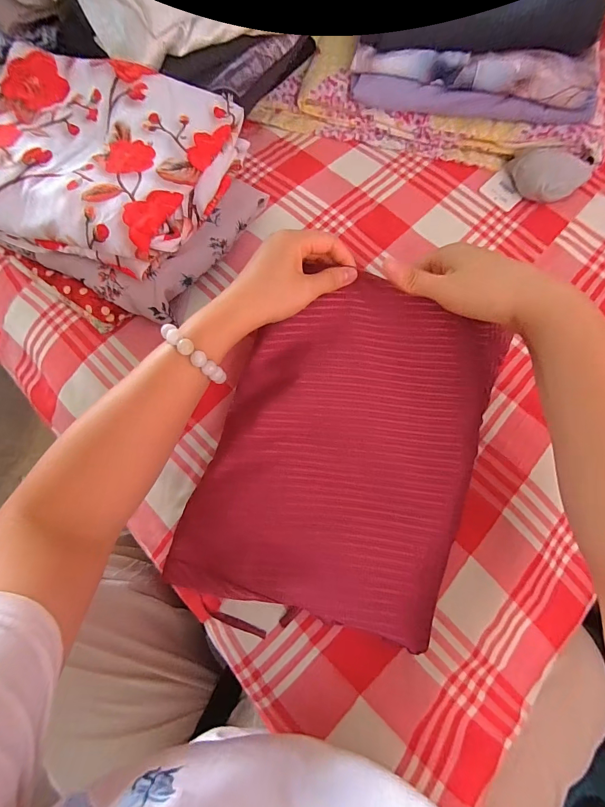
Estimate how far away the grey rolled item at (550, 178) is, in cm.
45.1
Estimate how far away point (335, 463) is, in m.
0.288
